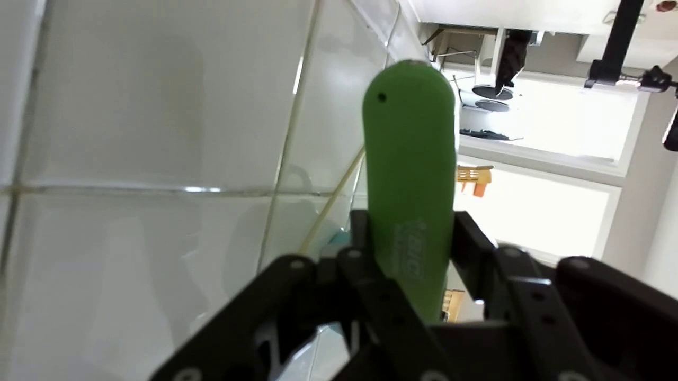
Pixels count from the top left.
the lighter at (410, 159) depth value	140 mm
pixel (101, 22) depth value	100 mm
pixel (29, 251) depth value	97 mm
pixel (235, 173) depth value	163 mm
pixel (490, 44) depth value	4117 mm
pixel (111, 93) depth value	107 mm
